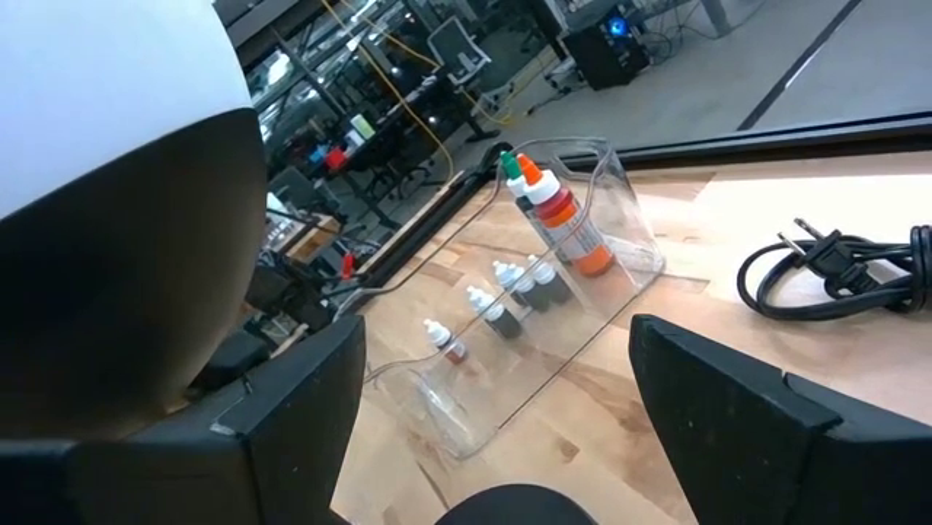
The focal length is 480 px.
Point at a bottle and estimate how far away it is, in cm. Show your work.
Pixel: (558, 210)
Edges: (520, 155), (602, 272)
Span in the image = sqrt((602 - 520)**2 + (272 - 155)**2) = 143 px
Actual span ~ 11.4 cm
Depth = focal length * actual span / span in the image = 480 * 11.4 / 143 = 38.3 cm
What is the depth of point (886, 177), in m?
0.291
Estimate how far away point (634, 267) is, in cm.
36.2
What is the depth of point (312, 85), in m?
4.098
